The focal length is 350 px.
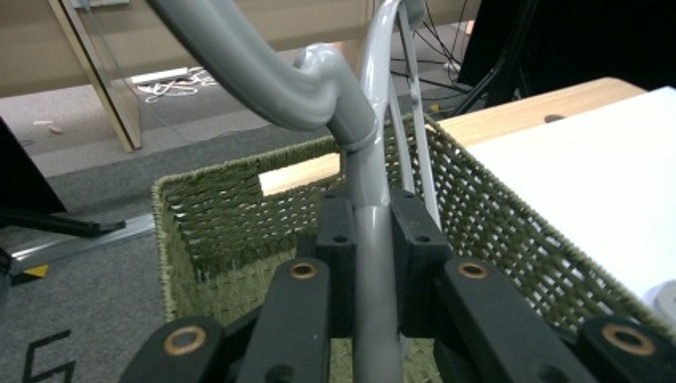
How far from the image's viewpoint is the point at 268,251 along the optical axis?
359 mm

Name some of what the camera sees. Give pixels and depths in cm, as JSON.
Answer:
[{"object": "basket", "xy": [487, 209], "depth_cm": 29.4}]

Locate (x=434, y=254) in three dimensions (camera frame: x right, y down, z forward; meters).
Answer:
(0.022, 0.014, 0.078)

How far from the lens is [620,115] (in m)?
0.58

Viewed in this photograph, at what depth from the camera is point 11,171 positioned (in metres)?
1.02

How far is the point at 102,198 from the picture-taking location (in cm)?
134.7

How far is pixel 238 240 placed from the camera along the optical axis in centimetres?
34.5

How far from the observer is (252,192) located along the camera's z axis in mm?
316

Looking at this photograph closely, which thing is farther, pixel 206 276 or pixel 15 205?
pixel 15 205

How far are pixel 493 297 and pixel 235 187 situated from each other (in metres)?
0.27

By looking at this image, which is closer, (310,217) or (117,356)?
(310,217)

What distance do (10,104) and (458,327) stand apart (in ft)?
8.33

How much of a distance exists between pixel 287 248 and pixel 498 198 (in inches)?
8.19

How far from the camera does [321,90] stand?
72 mm

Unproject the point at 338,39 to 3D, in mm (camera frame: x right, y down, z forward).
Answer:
(3, -749, 1693)

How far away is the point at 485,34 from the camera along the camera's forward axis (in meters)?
1.50

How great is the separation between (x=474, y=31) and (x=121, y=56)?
1475 mm
